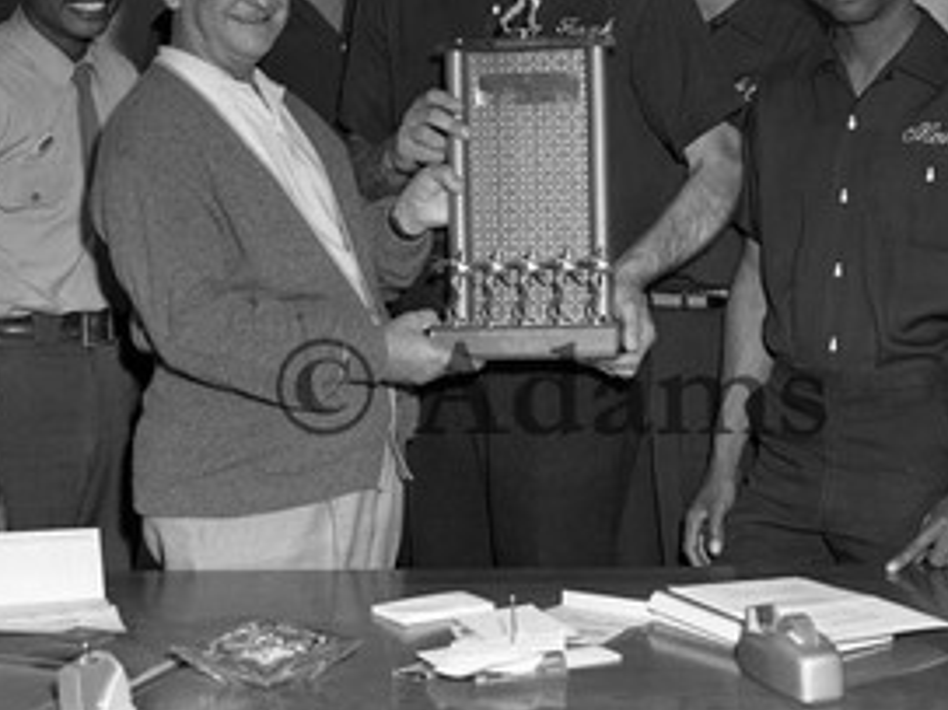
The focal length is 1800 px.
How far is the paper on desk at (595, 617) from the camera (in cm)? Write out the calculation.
Edge pixels: (550, 611), (649, 625)
Actual span: about 14.5 cm
Apparent span = sqrt((649 - 550)^2 + (625 - 611)^2) = 100 px
Distance from the camera = focal length * actual span / apparent span = 1800 * 14.5 / 100 = 261.0 cm
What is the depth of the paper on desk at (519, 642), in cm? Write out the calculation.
Edge pixels: (419, 651), (618, 634)
Actual span: about 26.6 cm
Apparent span = sqrt((618 - 419)^2 + (651 - 634)^2) = 200 px
Distance from the camera = focal length * actual span / apparent span = 1800 * 26.6 / 200 = 239.4 cm
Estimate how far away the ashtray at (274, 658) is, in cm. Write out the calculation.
Edge pixels: (170, 653), (352, 653)
Actual span: about 24.0 cm
Apparent span = 352 - 170 = 182 px
Distance from the camera = focal length * actual span / apparent span = 1800 * 24.0 / 182 = 237.4 cm
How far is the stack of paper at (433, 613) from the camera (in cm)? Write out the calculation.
Edge pixels: (374, 619), (491, 601)
Actual span: about 17.0 cm
Apparent span = sqrt((491 - 374)^2 + (619 - 601)^2) = 118 px
Distance from the camera = focal length * actual span / apparent span = 1800 * 17.0 / 118 = 259.3 cm
